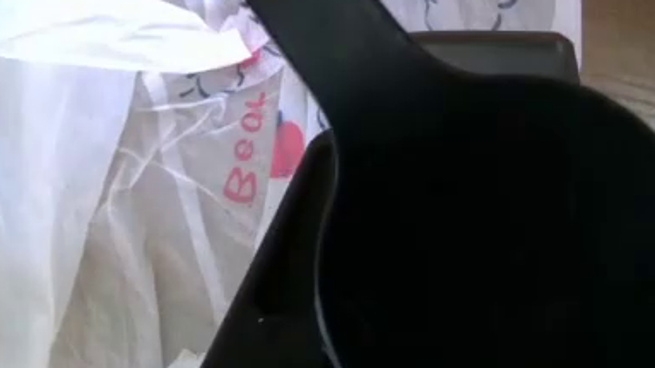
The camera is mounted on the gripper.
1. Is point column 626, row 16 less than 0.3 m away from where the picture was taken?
yes
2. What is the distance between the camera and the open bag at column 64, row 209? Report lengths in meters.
0.288
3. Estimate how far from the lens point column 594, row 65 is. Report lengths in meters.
0.216
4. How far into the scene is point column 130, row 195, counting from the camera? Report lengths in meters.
0.291
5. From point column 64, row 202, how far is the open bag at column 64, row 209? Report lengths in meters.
0.004
